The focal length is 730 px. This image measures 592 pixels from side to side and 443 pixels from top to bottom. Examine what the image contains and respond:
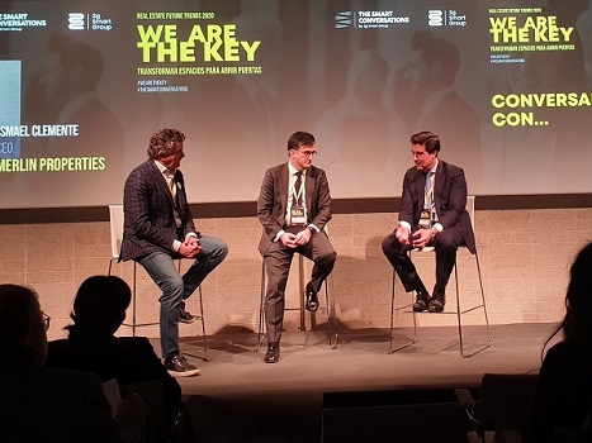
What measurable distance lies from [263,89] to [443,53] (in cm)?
130

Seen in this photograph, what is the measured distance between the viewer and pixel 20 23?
5260mm

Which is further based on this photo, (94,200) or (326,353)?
(94,200)

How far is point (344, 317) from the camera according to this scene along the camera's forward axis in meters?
5.43

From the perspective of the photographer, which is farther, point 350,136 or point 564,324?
point 350,136

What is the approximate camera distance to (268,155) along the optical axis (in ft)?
16.9

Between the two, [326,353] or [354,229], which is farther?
[354,229]

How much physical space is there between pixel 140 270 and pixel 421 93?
2.39 metres

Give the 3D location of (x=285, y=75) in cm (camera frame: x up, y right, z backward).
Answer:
(103, -7, -516)

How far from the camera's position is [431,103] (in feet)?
16.8

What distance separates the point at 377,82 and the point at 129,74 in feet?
5.65

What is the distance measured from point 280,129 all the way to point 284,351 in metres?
1.57

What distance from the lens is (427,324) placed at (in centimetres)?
542

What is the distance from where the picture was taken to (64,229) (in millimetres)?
5528

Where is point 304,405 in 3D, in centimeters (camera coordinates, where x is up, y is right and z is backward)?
(-75, 4, -300)

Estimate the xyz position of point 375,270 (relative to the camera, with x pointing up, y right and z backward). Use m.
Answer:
(-0.37, 0.60, -5.45)

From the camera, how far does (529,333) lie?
16.1 feet

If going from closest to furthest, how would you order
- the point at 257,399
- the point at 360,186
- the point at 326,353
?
the point at 257,399, the point at 326,353, the point at 360,186

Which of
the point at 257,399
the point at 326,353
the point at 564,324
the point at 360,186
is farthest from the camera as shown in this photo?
the point at 360,186

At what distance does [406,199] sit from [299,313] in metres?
1.32

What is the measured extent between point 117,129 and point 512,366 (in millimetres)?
3097

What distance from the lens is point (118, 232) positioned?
4.53 m

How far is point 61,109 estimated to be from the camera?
5.20 meters
